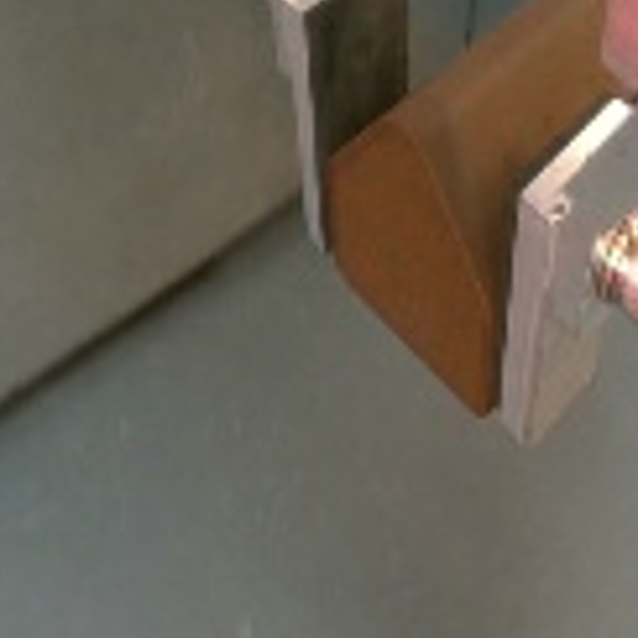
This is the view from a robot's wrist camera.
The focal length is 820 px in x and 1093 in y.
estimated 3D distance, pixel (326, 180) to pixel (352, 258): 0.01 metres.
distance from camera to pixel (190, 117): 0.27 metres.
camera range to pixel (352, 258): 0.15 metres.
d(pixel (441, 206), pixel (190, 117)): 0.16 metres.
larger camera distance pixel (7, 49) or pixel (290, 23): Pixel (7, 49).
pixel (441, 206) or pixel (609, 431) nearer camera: Pixel (441, 206).
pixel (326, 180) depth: 0.15 metres.
